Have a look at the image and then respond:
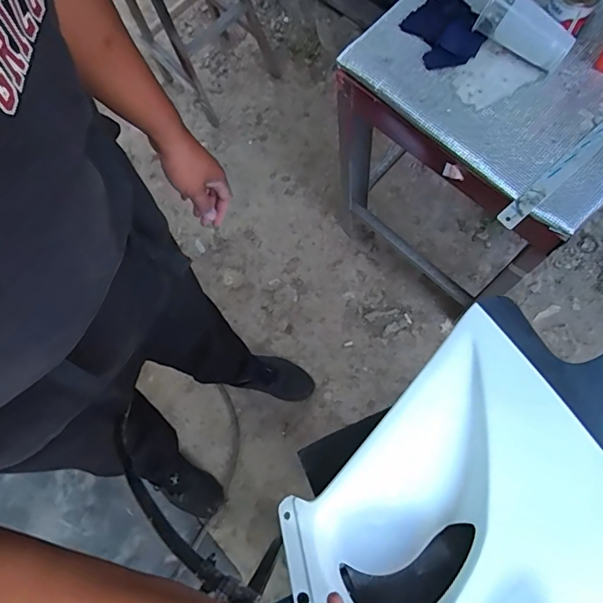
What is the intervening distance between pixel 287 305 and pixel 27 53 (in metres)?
1.241

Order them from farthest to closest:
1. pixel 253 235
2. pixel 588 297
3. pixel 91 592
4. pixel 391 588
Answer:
pixel 253 235 → pixel 588 297 → pixel 391 588 → pixel 91 592

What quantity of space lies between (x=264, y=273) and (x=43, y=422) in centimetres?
98.3

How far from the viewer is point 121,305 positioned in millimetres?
543

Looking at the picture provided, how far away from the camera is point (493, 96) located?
76.1cm

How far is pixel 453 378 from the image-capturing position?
0.566m

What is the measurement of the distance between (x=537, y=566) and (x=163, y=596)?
394 mm

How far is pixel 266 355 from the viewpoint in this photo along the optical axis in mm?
1417

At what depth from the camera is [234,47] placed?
1.757m

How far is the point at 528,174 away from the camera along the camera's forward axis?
72.0 cm

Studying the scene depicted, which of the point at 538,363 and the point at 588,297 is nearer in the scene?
the point at 538,363

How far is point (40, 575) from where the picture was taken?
0.305m

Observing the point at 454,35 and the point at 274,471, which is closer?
the point at 454,35

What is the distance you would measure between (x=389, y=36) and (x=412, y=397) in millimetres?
636

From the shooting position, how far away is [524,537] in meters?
0.500

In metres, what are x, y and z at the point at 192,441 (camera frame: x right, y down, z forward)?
(-0.313, 0.405, 1.364)

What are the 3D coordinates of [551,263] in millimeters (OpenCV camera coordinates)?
(761, -115, 1356)

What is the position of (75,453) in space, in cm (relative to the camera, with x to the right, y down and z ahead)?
(-33.2, 22.5, 70.8)

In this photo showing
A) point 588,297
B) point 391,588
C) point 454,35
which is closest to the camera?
point 391,588

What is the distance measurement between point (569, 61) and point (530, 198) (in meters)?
0.245

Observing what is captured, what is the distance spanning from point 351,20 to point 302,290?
3.199 ft

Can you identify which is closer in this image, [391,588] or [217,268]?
[391,588]

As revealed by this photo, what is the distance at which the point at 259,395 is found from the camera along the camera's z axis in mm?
1398
